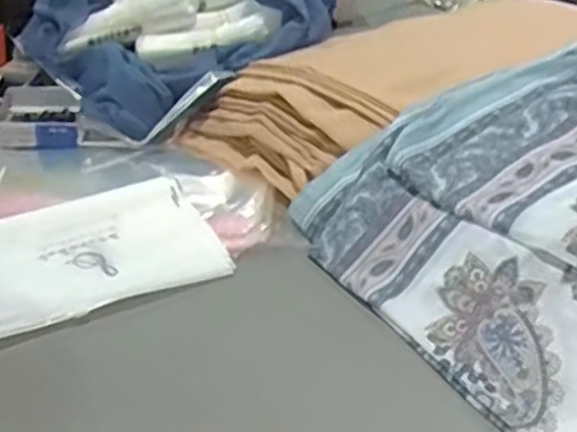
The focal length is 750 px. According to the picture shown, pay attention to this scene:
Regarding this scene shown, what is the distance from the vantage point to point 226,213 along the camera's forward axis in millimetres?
771

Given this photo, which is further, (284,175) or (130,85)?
(130,85)

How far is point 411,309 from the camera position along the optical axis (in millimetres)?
644

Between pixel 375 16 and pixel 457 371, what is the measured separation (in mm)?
913

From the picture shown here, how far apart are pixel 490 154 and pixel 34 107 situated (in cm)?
55.9

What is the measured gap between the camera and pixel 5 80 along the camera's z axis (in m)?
0.996

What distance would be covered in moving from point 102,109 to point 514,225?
1.594 ft

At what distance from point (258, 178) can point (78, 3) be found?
407 millimetres

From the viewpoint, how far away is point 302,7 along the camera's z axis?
97.1 centimetres

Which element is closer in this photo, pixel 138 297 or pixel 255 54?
pixel 138 297

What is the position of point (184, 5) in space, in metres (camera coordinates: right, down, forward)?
(-0.143, -0.290, 1.036)

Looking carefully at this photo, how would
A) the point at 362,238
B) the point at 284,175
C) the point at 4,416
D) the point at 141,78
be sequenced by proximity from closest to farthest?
the point at 4,416 → the point at 362,238 → the point at 284,175 → the point at 141,78

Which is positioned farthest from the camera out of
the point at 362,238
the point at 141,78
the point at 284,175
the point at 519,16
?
the point at 519,16

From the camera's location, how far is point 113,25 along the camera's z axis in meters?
1.008

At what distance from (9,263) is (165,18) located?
459 millimetres

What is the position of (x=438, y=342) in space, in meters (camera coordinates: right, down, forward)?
(0.122, 0.103, 0.614)

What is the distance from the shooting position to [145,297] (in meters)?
0.667

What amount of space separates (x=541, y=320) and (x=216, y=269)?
285 millimetres

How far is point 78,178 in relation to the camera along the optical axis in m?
0.868

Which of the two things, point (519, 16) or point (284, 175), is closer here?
point (284, 175)

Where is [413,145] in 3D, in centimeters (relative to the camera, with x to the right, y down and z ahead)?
(11.9, -6.7, 72.1)

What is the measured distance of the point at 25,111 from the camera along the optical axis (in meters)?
0.933

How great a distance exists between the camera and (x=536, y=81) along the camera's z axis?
80.5 cm
